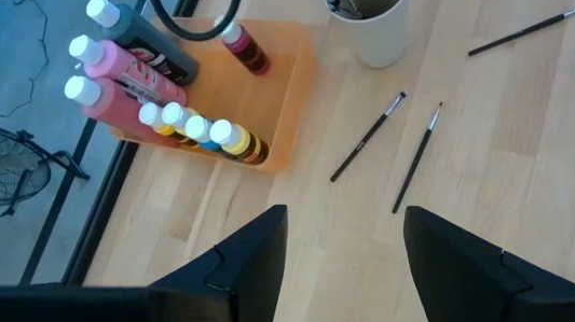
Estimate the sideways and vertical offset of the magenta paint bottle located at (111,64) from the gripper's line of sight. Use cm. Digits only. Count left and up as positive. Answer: +24.5, +2.3
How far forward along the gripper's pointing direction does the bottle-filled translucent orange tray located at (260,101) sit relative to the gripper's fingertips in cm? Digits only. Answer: 39.0
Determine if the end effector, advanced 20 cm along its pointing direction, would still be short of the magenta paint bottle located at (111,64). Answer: yes
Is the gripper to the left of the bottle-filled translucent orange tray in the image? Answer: no
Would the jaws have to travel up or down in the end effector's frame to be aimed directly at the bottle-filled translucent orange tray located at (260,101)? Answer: down
